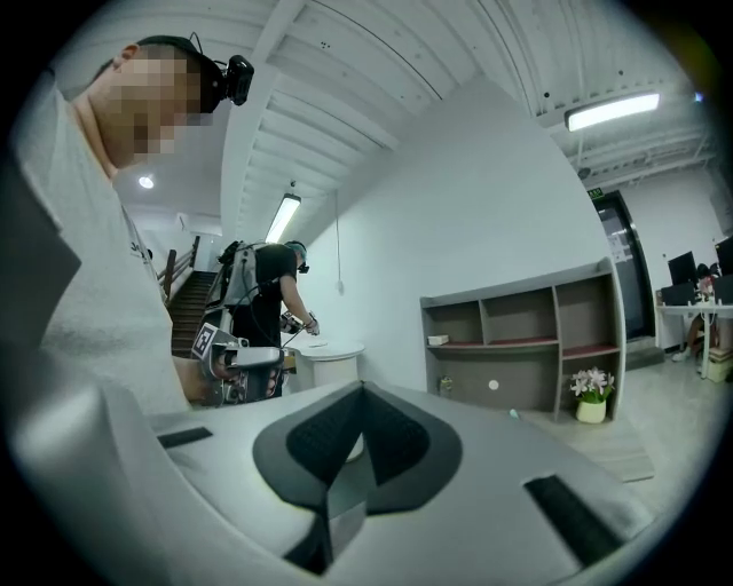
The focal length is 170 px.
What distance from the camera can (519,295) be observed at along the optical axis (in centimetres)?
64.2

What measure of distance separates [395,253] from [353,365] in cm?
83.2

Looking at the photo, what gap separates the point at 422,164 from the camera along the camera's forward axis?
3.485ft

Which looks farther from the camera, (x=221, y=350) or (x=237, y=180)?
(x=237, y=180)

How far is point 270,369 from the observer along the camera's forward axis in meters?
0.254

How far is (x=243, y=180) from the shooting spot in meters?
1.335

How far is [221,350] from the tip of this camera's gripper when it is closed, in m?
0.302

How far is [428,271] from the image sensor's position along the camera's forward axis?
1.033 m

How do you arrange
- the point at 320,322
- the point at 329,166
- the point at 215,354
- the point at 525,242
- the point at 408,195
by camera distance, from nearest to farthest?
the point at 215,354, the point at 525,242, the point at 408,195, the point at 329,166, the point at 320,322

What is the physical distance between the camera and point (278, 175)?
62.50 inches

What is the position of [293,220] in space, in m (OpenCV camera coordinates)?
(-1.128, -1.104, 2.446)

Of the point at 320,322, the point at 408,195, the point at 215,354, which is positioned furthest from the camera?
the point at 320,322

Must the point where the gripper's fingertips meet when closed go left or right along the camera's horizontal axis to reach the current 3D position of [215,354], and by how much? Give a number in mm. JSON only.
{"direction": "left", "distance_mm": 268}

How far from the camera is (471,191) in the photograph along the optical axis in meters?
0.819

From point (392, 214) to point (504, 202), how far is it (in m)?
0.788

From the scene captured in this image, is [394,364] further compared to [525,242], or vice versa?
[394,364]

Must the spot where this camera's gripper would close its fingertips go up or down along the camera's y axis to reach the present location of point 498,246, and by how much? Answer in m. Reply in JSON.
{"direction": "up", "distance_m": 0.278}

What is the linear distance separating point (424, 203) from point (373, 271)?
0.645 metres

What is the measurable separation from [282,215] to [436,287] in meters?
1.816

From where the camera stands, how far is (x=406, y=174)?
3.846 feet

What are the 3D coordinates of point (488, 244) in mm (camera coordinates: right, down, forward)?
(624, -243, 765)

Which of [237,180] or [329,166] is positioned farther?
[329,166]

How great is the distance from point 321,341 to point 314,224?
1.667m

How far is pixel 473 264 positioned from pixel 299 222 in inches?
100.54

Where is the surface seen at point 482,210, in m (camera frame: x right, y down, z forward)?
(0.623, -0.439, 0.777)

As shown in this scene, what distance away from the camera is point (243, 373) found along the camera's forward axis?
244 millimetres

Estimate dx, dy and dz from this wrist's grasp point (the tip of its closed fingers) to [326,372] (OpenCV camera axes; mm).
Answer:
(-228, 425, 846)
